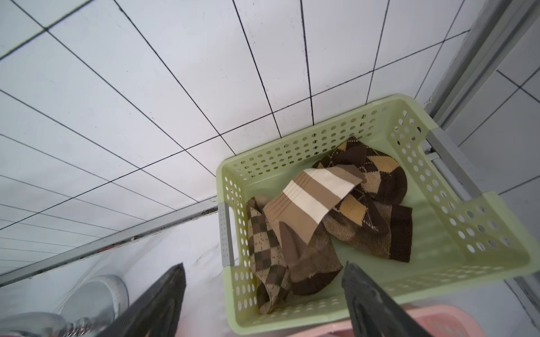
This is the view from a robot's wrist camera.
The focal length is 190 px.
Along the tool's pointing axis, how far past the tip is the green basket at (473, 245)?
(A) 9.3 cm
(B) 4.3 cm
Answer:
A
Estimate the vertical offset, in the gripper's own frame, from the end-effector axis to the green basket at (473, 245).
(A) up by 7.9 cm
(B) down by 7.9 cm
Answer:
B
